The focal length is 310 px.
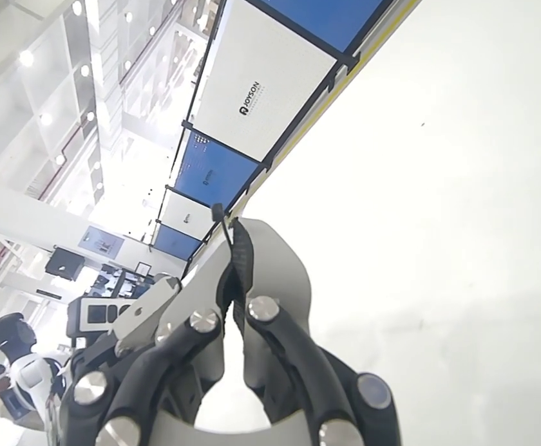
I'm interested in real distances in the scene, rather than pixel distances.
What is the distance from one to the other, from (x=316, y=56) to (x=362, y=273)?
2367 mm

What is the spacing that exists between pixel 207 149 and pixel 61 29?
3.802m

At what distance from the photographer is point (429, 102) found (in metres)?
0.284

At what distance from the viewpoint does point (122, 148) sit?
5.980 m

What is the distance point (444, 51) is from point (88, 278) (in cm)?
534.9

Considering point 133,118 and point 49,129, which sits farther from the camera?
point 133,118

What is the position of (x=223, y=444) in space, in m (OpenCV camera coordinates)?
(-0.009, 0.046, 0.056)

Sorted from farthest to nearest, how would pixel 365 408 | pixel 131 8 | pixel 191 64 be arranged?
pixel 191 64
pixel 131 8
pixel 365 408

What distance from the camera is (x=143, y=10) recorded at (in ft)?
18.890

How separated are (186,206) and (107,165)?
315.3 centimetres

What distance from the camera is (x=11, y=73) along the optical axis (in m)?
4.007

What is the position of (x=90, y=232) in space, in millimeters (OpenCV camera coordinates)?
(-2778, 161, 4221)

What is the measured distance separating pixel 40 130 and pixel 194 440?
6.278m

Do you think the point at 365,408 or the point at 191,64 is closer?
the point at 365,408

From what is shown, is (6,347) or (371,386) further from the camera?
(6,347)

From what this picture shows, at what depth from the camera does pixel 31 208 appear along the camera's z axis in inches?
154.60

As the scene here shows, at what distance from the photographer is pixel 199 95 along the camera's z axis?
2.683 metres

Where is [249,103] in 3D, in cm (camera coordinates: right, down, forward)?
(-18.4, -102.3, 262.1)

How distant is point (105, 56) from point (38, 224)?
3.292 meters

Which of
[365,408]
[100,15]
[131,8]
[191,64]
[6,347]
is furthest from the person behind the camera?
[191,64]

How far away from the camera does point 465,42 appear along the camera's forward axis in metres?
0.276

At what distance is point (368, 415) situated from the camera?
2.56 inches

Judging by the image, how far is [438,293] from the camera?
18.7cm
